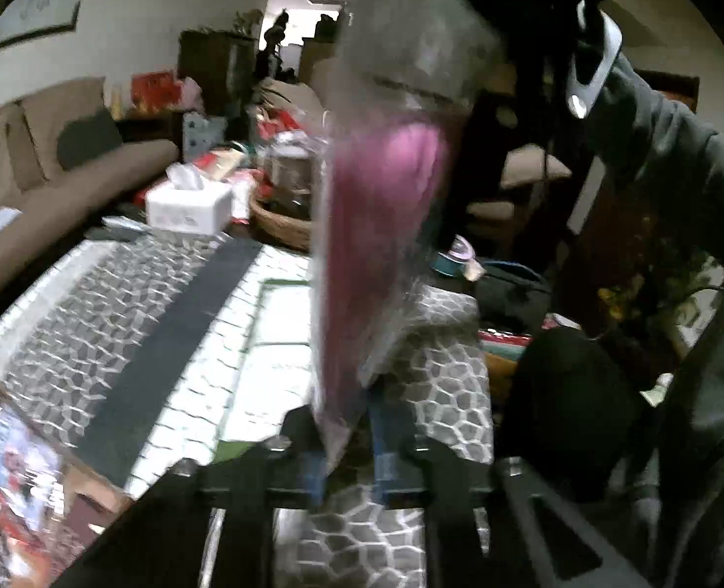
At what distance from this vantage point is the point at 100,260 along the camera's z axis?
0.397 meters

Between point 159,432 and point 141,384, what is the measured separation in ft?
0.213

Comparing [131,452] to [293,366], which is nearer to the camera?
[131,452]

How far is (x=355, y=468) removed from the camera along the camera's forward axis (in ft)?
0.894

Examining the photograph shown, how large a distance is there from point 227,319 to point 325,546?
0.300 metres

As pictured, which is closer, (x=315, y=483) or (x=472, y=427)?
(x=315, y=483)

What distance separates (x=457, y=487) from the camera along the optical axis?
0.061 meters

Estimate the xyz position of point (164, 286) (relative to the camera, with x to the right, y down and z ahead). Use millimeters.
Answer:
(-296, -14, 393)

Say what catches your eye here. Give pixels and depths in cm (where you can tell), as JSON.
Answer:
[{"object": "table", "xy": [118, 317], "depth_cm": 32.4}, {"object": "brown sofa", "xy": [30, 174]}, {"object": "wicker basket", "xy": [282, 223], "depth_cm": 50.8}, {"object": "white tissue box", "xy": [188, 209], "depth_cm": 48.9}, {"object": "clear plastic bag", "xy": [380, 223]}]

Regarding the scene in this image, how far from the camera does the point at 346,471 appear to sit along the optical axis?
10.56 inches

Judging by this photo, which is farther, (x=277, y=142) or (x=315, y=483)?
(x=277, y=142)

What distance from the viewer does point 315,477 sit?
2.76 inches

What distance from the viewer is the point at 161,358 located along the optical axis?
0.303 meters

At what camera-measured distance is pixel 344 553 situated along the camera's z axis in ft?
0.665

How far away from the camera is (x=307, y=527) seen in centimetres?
21.8

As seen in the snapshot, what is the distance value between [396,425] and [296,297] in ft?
1.223

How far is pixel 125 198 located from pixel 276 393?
1.130 m

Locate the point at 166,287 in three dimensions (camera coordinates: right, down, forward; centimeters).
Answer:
(-29.3, -1.3, 39.3)
